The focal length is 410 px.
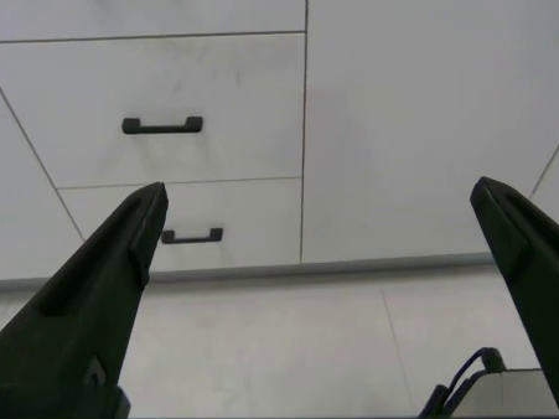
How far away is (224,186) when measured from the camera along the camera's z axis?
0.621 metres

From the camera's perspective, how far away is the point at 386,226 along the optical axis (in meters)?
0.707

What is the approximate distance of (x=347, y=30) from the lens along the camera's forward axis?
1.550 ft

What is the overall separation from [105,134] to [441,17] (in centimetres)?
44.4

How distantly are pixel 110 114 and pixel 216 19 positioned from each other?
0.611 ft

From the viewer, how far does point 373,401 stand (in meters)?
0.688

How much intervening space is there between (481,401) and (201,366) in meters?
0.462

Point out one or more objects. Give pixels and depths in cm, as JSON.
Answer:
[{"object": "drawers", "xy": [146, 108], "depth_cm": 52.7}]

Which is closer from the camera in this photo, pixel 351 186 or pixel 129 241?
pixel 129 241

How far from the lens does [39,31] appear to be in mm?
456

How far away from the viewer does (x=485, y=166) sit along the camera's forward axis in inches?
24.63

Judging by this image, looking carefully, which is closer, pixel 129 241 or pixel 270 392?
pixel 129 241

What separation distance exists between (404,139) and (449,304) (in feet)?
1.340

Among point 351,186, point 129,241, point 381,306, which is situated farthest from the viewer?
point 381,306

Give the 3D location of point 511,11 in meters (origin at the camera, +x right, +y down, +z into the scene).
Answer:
(0.270, -0.230, 0.466)

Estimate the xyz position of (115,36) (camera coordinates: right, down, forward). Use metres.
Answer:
(-0.184, -0.194, 0.465)

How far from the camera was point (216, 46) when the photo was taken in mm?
477

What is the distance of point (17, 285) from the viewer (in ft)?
2.727
